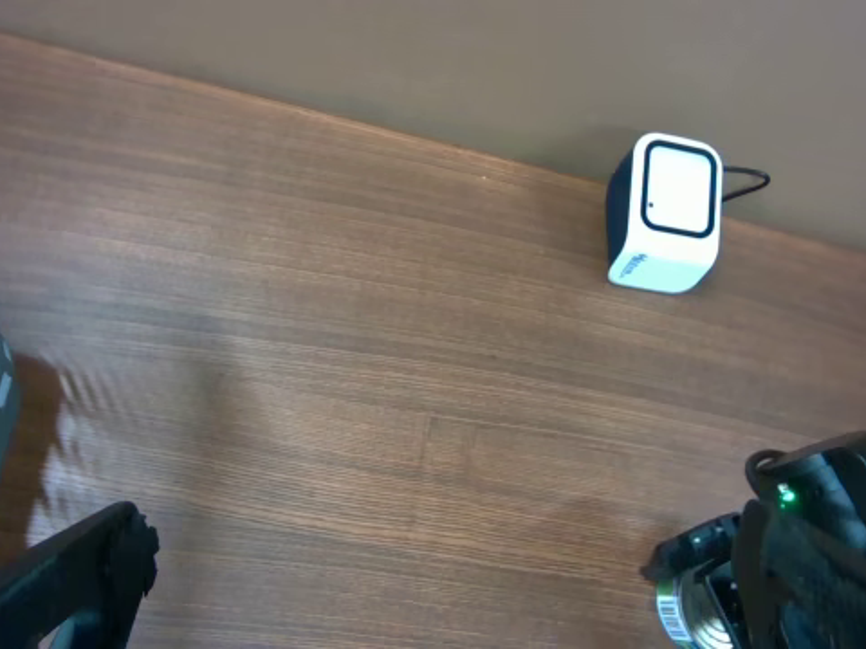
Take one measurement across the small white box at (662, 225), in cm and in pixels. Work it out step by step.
True span ~ 13.9 cm
Opposite edges: (660, 290), (667, 135)
Apparent span = sqrt((667 - 660)**2 + (290 - 135)**2) = 155 px
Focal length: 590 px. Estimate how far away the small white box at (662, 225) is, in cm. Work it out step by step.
Depth = focal length * true span / apparent span = 590 * 13.9 / 155 = 52.9 cm
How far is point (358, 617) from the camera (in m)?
0.393
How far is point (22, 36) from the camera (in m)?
0.535
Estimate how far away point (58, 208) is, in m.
0.472
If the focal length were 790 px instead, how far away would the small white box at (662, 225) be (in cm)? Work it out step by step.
Depth = focal length * true span / apparent span = 790 * 13.9 / 155 = 70.8 cm
